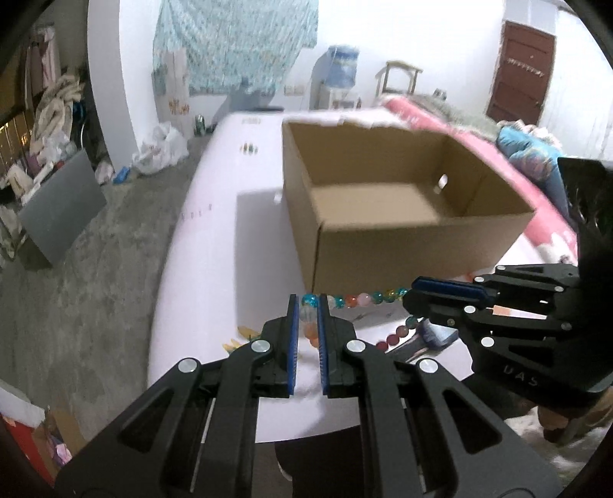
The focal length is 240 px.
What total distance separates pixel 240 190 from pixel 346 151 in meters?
0.178

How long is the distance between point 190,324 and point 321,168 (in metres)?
0.288

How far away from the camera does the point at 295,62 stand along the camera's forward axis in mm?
1564

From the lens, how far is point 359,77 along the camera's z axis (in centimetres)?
174.3

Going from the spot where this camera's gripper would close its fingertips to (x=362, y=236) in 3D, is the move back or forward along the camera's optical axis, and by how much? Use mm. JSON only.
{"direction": "forward", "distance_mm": 33}

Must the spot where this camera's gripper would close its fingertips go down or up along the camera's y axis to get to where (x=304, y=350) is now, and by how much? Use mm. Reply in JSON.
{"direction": "down", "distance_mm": 63}

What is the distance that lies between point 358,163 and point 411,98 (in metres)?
0.722

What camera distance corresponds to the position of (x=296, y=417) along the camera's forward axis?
157 mm

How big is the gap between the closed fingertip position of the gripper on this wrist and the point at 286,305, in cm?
10.6

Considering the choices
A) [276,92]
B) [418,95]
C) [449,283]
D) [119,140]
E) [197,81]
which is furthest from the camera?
[276,92]

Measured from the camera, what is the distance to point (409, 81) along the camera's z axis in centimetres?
179.4

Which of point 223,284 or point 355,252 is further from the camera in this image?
point 223,284

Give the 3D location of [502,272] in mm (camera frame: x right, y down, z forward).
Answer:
(138, 21, 125)

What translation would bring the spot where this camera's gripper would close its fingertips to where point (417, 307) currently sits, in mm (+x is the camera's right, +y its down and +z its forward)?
(74, 9, 13)

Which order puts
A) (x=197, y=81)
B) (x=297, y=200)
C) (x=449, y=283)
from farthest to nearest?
(x=197, y=81) → (x=297, y=200) → (x=449, y=283)

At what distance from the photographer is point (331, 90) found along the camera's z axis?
161.9 centimetres

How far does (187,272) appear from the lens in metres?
0.246

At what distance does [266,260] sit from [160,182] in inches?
52.73

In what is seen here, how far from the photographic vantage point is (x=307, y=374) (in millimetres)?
184

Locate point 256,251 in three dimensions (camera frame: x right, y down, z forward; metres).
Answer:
(-0.061, 0.010, 0.274)

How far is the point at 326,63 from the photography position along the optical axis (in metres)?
1.572

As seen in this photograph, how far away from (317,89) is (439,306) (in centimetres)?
220.1

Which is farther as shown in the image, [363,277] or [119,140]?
[119,140]

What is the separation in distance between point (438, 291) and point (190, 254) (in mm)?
262

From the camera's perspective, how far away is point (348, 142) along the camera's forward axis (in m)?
0.342

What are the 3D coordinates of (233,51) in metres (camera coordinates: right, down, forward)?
(-0.600, -1.540, 1.357)

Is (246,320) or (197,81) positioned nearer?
(246,320)
